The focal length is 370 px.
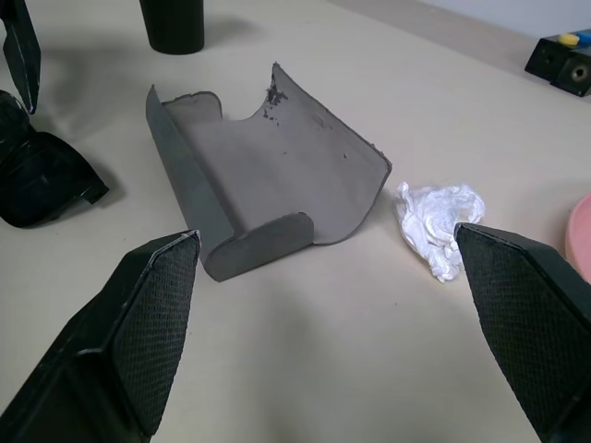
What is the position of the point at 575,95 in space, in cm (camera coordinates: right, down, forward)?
(32.5, -14.6, 41.8)

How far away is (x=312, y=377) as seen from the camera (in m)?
0.156

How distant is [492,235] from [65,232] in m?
0.217

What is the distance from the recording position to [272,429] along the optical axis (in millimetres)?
140

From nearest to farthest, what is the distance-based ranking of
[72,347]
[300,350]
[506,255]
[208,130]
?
[72,347] → [506,255] → [300,350] → [208,130]

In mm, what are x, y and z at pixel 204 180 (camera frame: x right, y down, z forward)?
(-46, -22, 190)

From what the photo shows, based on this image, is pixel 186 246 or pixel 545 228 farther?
pixel 545 228

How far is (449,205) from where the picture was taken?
8.39 inches

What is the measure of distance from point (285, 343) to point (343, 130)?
0.458ft

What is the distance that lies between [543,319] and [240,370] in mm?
122

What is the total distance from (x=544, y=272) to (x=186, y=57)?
428 mm

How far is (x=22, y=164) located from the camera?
0.212 metres

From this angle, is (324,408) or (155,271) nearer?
(155,271)

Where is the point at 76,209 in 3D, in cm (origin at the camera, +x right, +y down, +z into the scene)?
(-13.4, -0.8, 22.3)

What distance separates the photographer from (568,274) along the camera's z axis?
0.217 feet

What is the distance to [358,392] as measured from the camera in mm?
152

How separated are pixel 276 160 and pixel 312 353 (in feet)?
0.499

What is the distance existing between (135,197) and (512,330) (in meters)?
0.219

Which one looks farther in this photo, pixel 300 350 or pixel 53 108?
pixel 53 108

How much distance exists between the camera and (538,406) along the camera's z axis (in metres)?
0.067

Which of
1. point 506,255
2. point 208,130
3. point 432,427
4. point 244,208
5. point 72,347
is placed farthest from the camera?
point 208,130

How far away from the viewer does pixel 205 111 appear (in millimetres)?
300

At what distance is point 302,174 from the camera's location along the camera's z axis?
261 millimetres
